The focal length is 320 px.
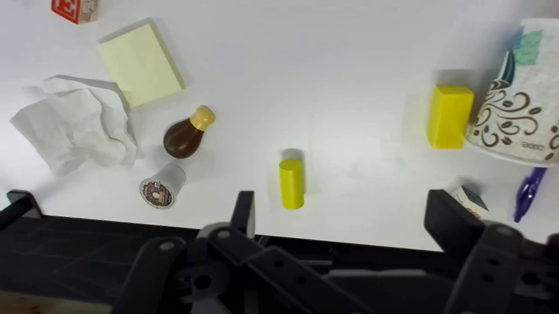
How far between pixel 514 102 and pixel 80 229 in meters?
1.795

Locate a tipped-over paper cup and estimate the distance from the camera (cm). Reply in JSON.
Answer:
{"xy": [519, 96], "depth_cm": 26.7}

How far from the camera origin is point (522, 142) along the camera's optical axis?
0.268 m

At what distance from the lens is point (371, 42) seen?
32.2cm

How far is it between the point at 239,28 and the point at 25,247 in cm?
202.1

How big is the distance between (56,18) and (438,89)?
425 mm

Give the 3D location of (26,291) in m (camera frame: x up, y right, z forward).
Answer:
(-0.807, -1.558, 1.961)

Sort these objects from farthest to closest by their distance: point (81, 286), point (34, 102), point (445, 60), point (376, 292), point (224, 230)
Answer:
point (81, 286) → point (34, 102) → point (445, 60) → point (224, 230) → point (376, 292)

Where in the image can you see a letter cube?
(470,201)

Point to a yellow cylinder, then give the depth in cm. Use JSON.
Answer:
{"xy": [291, 185], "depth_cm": 39.0}

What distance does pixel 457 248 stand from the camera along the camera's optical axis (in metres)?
0.133

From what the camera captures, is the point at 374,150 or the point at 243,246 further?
the point at 374,150

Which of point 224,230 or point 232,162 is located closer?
point 224,230

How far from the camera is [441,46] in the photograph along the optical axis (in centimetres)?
31.4

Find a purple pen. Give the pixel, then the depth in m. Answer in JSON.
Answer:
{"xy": [528, 191], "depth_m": 0.371}

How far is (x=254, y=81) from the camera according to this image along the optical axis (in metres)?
0.362

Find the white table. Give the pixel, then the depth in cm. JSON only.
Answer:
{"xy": [358, 78], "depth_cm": 34.3}

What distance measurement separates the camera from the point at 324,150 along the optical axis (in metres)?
0.399

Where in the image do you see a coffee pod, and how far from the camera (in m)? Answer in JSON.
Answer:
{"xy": [168, 185], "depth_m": 0.401}

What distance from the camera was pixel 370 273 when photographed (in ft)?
0.320

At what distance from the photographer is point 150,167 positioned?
0.447 m

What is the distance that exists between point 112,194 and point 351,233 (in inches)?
14.16

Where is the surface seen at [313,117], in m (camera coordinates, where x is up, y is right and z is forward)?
(0.050, 0.037, 0.375)
